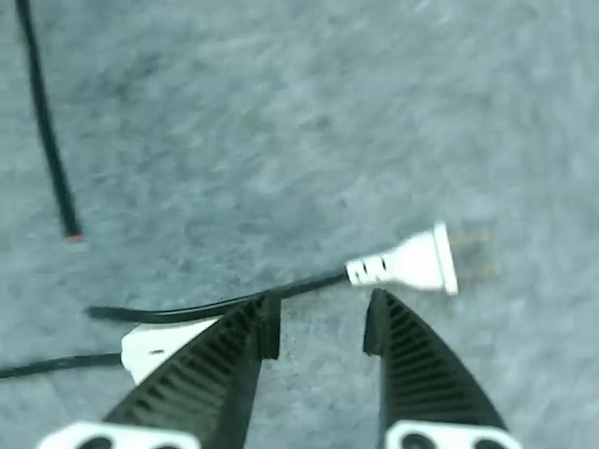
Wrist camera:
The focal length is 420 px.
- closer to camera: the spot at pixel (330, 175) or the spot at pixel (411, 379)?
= spot at pixel (411, 379)
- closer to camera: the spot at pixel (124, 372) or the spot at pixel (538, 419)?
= spot at pixel (538, 419)
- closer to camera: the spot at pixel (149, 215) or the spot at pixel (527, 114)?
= spot at pixel (527, 114)
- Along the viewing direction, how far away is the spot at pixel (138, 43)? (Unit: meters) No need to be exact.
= 0.16
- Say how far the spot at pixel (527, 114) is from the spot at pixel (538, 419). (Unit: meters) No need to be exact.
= 0.11
